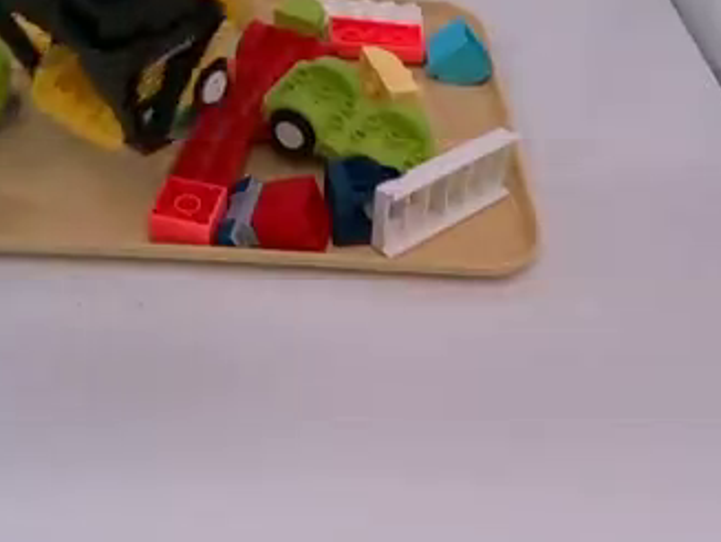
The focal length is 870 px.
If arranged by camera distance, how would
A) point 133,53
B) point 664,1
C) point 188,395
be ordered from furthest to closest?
point 664,1 → point 188,395 → point 133,53

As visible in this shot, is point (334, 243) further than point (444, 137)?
No

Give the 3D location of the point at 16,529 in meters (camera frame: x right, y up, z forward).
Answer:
(-0.137, -0.103, 0.336)

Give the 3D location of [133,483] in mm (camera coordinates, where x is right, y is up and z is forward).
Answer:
(-95, -89, 357)

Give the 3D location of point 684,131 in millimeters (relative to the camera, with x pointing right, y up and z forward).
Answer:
(220, 94, 594)

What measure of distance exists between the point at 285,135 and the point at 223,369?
149 millimetres

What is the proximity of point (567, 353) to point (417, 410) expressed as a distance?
90 mm

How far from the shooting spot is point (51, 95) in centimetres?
41.8

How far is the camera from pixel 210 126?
1.604 feet

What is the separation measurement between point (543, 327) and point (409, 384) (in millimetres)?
85

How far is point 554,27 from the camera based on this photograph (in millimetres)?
666

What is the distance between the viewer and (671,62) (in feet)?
2.146

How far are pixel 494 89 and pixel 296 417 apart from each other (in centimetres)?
29.2

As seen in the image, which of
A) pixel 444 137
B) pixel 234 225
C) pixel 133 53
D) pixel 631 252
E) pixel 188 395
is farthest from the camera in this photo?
pixel 444 137

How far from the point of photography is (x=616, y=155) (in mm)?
563

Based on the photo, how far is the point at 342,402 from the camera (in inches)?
15.72

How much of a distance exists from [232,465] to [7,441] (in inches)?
3.78

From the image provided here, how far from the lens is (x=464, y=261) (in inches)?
18.30

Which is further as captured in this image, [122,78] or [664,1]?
[664,1]

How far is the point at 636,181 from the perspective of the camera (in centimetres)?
54.7

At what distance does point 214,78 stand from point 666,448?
1.036 feet

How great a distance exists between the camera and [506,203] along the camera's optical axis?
20.06 inches

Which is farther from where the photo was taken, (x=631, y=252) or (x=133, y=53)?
(x=631, y=252)
